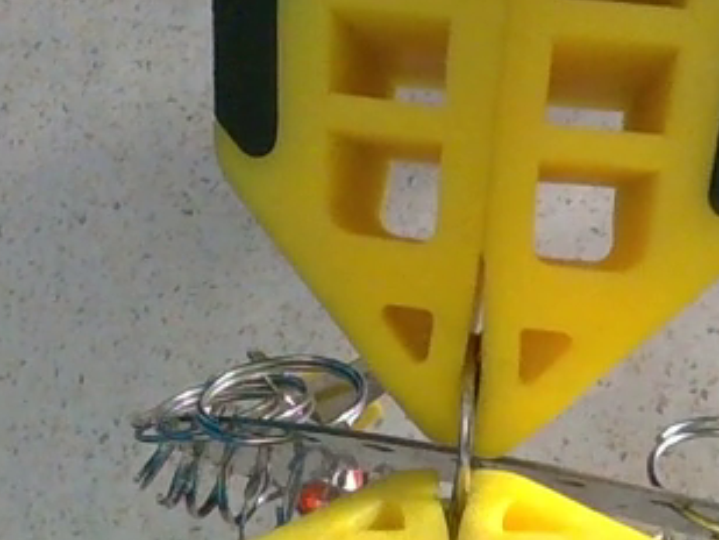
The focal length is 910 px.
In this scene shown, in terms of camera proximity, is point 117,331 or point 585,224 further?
point 117,331

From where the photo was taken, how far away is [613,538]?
2.95 inches

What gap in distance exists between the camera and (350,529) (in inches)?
3.12

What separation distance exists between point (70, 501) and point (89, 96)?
0.188 meters

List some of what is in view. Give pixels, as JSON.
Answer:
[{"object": "keyring", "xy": [464, 424]}]

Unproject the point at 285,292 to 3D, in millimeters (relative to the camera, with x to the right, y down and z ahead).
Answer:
(-29, 8, 371)

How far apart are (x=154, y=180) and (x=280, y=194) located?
1.108ft

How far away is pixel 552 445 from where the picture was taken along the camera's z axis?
316 mm

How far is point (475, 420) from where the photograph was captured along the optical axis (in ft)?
0.299

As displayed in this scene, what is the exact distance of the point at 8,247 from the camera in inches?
16.76

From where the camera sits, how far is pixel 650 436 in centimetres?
30.6

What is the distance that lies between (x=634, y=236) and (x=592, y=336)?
0.010 m

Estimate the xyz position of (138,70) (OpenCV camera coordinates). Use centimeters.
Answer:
(-10.5, -9.6, 43.8)

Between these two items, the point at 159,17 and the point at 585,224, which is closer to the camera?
the point at 585,224

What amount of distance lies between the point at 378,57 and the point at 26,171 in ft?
1.256

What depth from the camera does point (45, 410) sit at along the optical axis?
389 mm

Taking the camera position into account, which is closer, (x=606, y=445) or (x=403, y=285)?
(x=403, y=285)

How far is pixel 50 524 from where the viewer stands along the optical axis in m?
0.370
